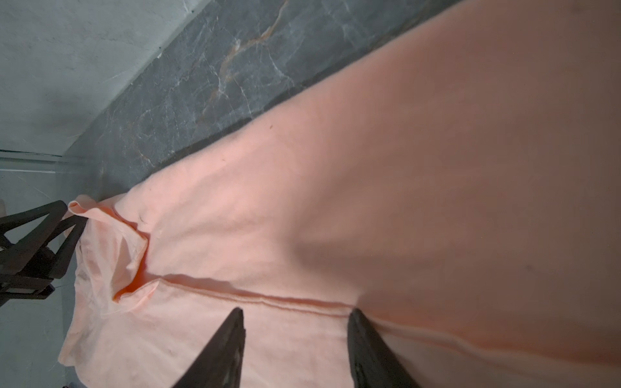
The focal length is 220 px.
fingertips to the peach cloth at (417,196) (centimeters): 7
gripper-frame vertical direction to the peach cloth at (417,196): up
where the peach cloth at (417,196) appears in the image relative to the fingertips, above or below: above
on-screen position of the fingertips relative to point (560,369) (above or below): above
